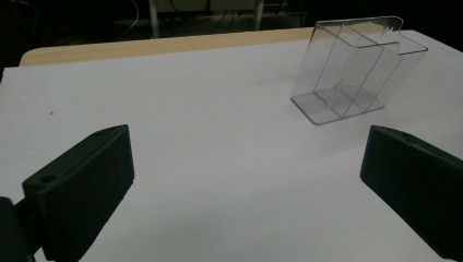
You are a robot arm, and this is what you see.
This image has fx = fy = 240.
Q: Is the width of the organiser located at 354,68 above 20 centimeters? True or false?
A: false
